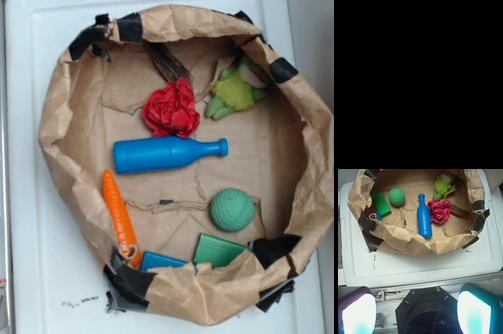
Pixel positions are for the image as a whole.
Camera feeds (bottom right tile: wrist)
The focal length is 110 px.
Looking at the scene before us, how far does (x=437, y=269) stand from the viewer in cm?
28.4

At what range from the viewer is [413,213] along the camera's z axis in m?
0.296

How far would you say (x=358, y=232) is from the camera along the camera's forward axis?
0.283 meters

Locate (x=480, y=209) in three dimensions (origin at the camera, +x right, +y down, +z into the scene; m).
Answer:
(0.103, -0.072, 0.195)

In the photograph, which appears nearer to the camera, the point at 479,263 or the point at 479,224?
the point at 479,224

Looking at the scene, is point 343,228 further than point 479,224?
Yes

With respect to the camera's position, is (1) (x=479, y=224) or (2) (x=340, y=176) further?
(2) (x=340, y=176)

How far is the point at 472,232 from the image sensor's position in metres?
0.180

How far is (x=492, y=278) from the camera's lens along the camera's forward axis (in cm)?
29.1

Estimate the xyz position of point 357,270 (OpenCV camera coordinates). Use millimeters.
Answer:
(-161, 49, 275)

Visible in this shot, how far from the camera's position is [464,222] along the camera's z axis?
0.297m

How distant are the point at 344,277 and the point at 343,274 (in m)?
0.016

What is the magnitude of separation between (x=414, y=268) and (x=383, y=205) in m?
0.176

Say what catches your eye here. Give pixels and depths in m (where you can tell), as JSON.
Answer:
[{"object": "white table", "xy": [421, 267], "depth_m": 0.282}, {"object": "wide brown paper sack", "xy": [411, 242]}, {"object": "smooth blue plastic bottle", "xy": [424, 216], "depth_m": 0.269}, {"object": "bumpy green ball", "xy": [396, 196], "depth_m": 0.267}, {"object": "fuzzy green stuffed toy", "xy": [441, 186], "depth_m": 0.277}, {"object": "crumpled deep red paper wad", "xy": [439, 210], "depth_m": 0.262}]

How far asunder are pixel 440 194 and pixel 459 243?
0.545 feet

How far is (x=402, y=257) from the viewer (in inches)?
11.10

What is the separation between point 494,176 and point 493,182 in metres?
0.017

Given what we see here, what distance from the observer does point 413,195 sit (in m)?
0.301
